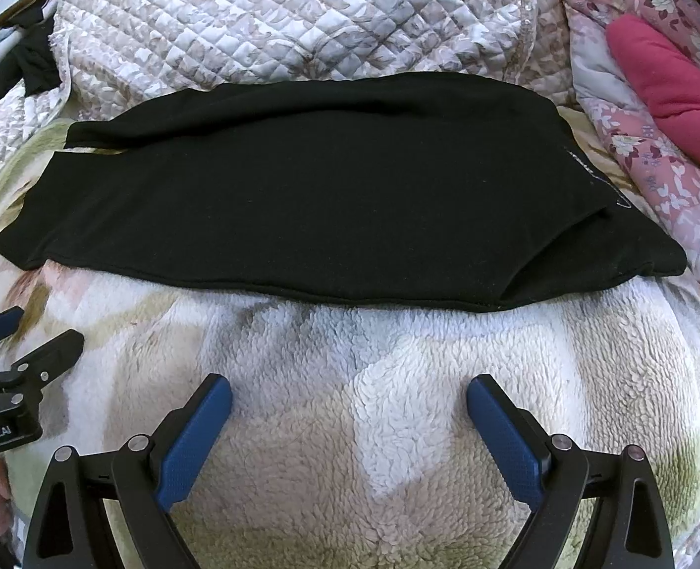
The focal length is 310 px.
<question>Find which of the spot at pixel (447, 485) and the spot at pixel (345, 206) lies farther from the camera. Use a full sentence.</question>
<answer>In this photo, of the spot at pixel (447, 485) and the spot at pixel (345, 206), the more distant one is the spot at pixel (345, 206).</answer>
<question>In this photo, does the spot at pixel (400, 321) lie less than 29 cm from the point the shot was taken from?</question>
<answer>yes</answer>
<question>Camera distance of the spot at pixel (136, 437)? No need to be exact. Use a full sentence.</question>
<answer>In this image, the depth of the spot at pixel (136, 437) is roughly 6 cm.</answer>
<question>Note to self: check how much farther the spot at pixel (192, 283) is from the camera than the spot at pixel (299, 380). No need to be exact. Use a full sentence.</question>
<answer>The spot at pixel (192, 283) is farther from the camera than the spot at pixel (299, 380) by 2 cm.</answer>
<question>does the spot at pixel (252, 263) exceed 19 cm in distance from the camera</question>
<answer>no</answer>
